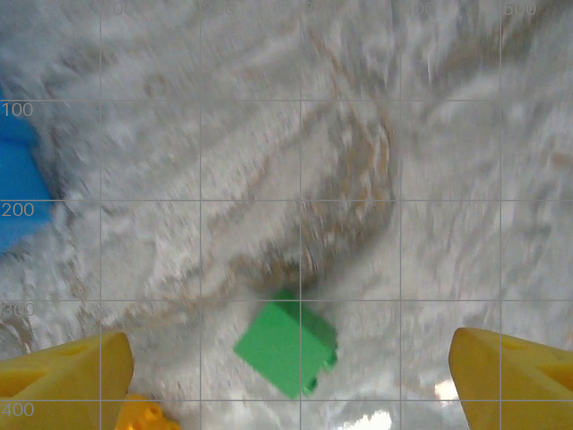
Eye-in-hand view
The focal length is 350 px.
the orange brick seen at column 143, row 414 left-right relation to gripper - Left
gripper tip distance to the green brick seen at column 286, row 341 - 3.0 inches
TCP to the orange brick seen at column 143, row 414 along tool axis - 2.4 inches
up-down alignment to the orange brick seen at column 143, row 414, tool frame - 4.5 inches down
